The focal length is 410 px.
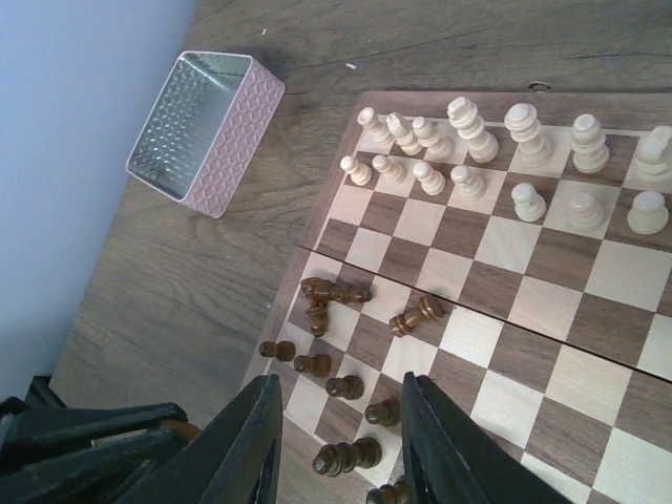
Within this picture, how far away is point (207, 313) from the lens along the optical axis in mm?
425

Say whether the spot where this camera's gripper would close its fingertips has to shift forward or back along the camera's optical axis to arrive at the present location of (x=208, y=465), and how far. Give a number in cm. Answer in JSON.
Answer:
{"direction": "back", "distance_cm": 3.8}

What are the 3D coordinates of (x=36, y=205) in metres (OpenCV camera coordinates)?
(-0.439, -0.069, 0.598)

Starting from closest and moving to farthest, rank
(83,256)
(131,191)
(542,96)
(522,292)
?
(522,292) → (542,96) → (131,191) → (83,256)

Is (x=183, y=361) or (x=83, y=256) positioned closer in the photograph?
(x=183, y=361)

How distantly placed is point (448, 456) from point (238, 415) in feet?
0.12

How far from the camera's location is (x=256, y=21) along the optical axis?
0.54m

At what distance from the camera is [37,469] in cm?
17.9

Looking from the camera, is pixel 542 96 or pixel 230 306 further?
pixel 230 306

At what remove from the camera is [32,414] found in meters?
0.20

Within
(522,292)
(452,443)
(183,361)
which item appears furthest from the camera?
(183,361)

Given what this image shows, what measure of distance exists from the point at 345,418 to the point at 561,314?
14.8 cm

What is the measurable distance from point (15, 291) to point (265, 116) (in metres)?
0.47

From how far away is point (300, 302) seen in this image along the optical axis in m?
0.32

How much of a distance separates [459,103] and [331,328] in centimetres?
17.1

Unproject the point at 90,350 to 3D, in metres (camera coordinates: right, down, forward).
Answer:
(-0.327, 0.132, 0.546)

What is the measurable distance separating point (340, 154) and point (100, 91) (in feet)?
1.67

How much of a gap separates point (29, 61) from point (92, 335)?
39.3 centimetres

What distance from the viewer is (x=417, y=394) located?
0.270 ft

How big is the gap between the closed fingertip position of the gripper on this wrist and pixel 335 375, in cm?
19.7

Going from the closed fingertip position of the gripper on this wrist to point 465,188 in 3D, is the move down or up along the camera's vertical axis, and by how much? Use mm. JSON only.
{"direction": "up", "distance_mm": 74}

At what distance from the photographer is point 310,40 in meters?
0.46

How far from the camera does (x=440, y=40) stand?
34.7 centimetres

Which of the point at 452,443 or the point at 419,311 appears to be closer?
the point at 452,443

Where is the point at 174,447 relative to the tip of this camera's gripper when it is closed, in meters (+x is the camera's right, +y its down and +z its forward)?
(-0.080, 0.063, 0.106)

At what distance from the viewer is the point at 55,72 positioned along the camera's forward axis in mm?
591

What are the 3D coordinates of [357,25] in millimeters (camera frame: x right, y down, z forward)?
(24, -231, 416)
